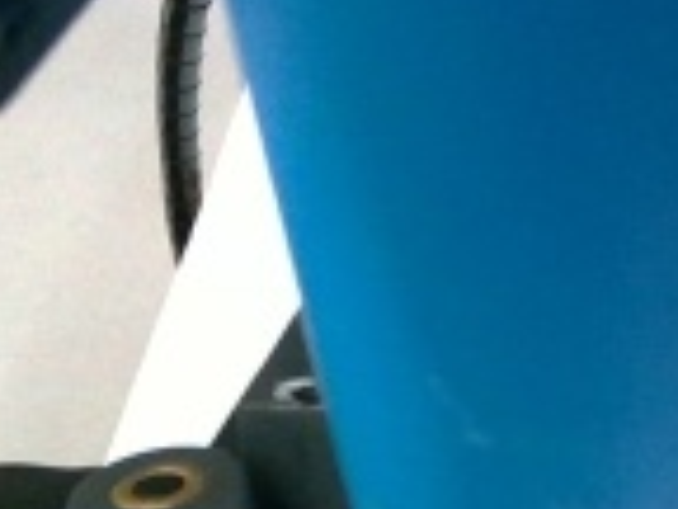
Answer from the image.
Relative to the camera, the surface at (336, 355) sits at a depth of 0.06 metres.
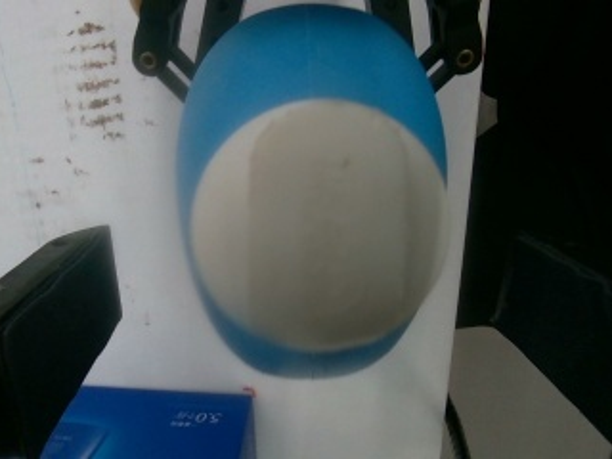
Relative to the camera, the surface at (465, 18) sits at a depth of 0.12 metres.
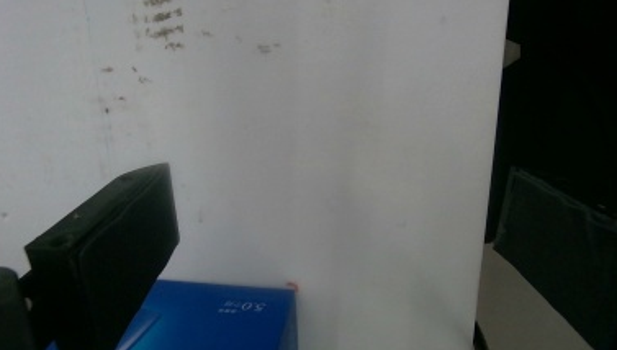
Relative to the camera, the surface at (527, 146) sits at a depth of 0.36 metres.
